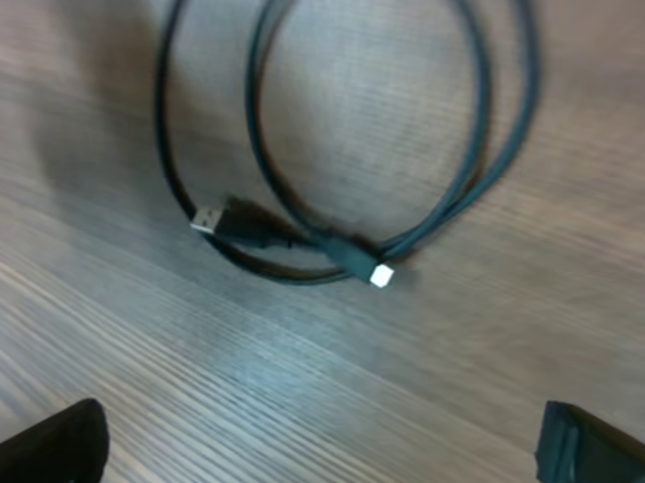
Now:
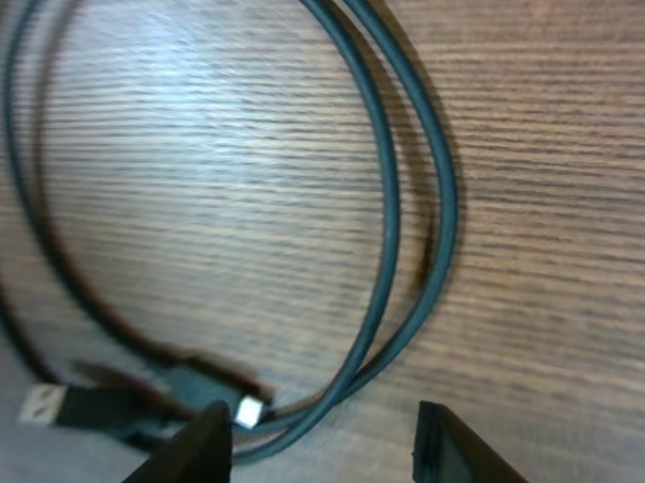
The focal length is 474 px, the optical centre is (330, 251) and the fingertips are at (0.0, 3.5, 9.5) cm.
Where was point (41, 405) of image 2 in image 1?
[206, 218]
